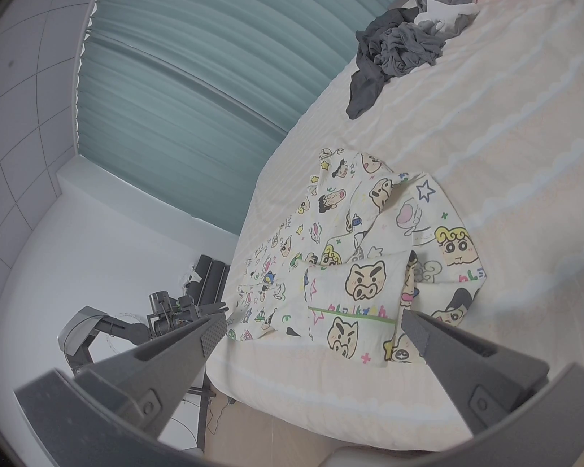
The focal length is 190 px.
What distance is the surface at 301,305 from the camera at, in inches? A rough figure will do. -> 11 inches.
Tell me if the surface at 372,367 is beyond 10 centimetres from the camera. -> Yes.
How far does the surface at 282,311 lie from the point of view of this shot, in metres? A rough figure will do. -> 0.30 metres.
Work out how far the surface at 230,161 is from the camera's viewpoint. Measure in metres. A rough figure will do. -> 1.78 metres.
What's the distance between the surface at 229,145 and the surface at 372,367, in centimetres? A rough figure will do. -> 191 centimetres.
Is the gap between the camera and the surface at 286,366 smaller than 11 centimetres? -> No.
